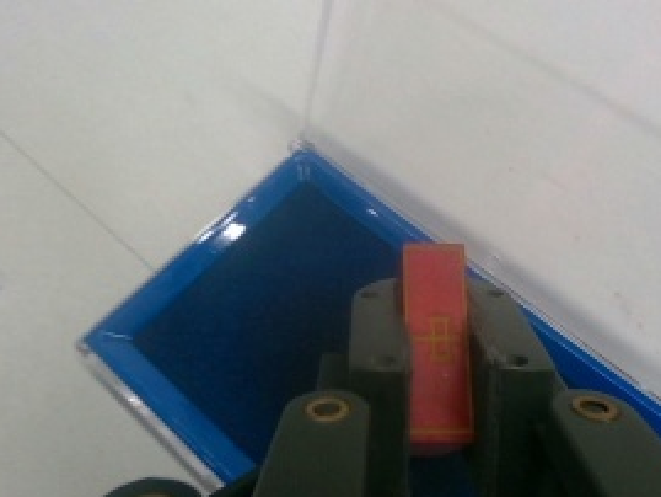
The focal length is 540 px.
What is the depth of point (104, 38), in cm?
20.1
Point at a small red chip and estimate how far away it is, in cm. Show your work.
Location: (436, 338)
Opposite edges: (431, 245), (443, 452)
Span in the image = √((443 - 431)² + (452 - 245)²) = 207 px
Physical span ≈ 3.6 cm
Depth = focal length · physical span / span in the image = 540 · 3.6 / 207 = 9.4 cm
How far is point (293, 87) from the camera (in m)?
0.193
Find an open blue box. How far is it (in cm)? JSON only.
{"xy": [266, 296], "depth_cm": 14.3}
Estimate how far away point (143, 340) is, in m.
0.137
